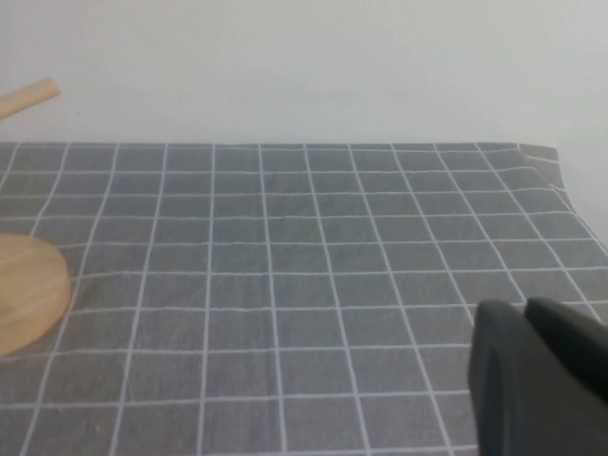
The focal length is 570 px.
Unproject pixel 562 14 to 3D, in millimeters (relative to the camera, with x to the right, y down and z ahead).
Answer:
(271, -224, 590)

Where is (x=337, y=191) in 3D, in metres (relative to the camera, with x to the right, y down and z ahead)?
(0.041, -0.042, 0.565)

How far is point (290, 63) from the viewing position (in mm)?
584

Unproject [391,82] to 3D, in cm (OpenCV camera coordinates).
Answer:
(10.1, -16.1, 60.9)

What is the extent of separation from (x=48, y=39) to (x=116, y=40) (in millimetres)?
62

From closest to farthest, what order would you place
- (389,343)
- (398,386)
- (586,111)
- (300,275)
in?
(398,386) < (389,343) < (300,275) < (586,111)

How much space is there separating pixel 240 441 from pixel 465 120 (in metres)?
0.454

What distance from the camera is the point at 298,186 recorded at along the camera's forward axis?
0.567 metres

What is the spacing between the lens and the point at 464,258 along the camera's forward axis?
1.605 ft

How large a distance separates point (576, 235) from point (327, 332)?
26.8 cm

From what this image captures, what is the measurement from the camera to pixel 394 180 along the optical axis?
0.586 m

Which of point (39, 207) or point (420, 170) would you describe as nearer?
point (39, 207)

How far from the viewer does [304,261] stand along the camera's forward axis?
47.4 cm

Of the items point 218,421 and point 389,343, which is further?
point 389,343

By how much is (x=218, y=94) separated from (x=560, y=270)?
36.6 cm

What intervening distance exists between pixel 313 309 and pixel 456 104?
12.91 inches

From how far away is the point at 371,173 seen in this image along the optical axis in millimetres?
595

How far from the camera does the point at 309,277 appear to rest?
0.459m

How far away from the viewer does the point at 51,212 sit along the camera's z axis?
50.8 centimetres

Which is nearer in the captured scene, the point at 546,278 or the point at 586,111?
the point at 546,278

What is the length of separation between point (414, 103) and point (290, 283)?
285mm

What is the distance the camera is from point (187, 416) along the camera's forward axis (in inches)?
13.75

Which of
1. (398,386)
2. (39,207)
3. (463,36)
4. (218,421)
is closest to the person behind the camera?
(218,421)
